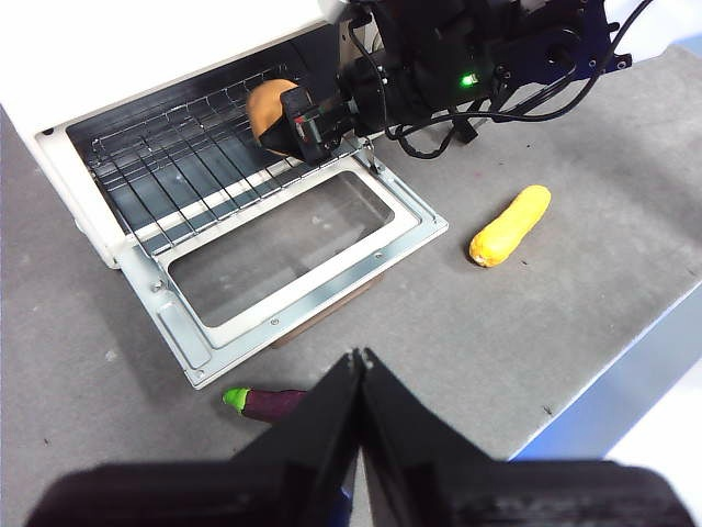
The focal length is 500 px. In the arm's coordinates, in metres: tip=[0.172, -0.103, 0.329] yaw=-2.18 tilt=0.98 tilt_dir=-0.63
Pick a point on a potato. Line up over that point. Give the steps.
Potato: pixel (270, 103)
Spot straight below the gripper: below the image
Error right in the image ≈ -0.076 m
Error up in the image ≈ 0.332 m
Image right, in the arm's axes = (cos(yaw), sin(yaw)) = (cos(-2.18), sin(-2.18)) = (-0.572, -0.820)
Image up, in the arm's axes = (-sin(yaw), cos(yaw)) = (0.820, -0.572)
Move = error right * image right + error up * image up = -0.076 * (-0.572, -0.820) + 0.332 * (0.820, -0.572) = (0.316, -0.128) m
New position = tip + move = (0.172, -0.103) + (0.316, -0.128) = (0.488, -0.231) m
Distance to move = sqrt(0.316^2 + (-0.128)^2) = 0.341 m
Lined up to begin with (within 0.02 m)? 0.341 >= 0.02, so no
